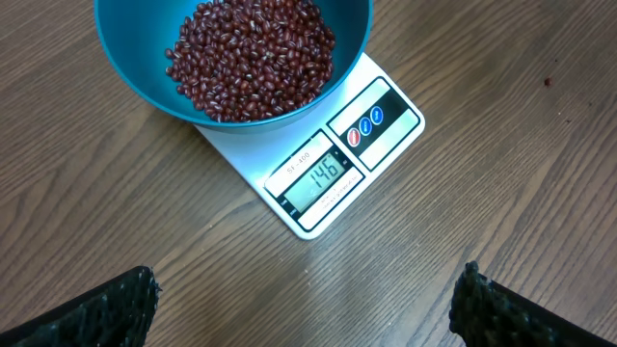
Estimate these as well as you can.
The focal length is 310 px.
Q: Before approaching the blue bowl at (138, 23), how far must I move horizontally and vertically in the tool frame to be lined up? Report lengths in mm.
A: left by 118, then up by 72
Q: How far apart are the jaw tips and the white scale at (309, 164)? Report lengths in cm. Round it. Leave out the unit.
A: 17
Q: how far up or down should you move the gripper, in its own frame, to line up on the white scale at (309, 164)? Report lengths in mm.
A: down by 34
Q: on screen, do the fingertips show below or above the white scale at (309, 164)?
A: Below.
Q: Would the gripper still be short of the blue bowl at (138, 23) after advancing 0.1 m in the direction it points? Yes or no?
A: Yes.
